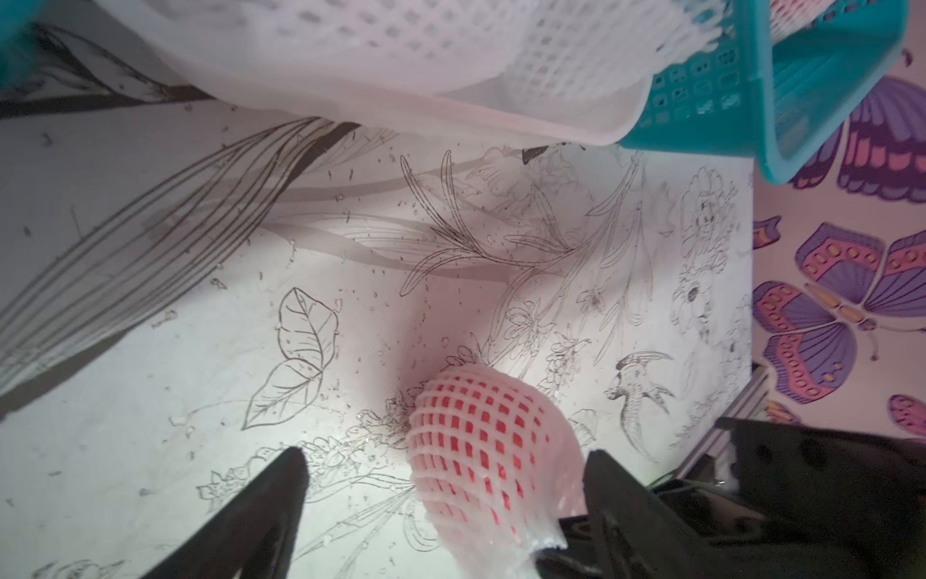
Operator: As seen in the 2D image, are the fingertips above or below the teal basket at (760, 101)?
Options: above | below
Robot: below
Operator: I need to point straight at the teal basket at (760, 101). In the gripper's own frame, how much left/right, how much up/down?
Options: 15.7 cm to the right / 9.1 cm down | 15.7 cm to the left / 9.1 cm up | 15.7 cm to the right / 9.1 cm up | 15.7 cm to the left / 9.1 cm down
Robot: 15.7 cm to the right / 9.1 cm up
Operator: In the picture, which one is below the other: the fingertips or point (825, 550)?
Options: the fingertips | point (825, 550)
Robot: point (825, 550)
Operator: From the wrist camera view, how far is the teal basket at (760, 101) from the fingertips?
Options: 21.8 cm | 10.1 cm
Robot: 21.8 cm
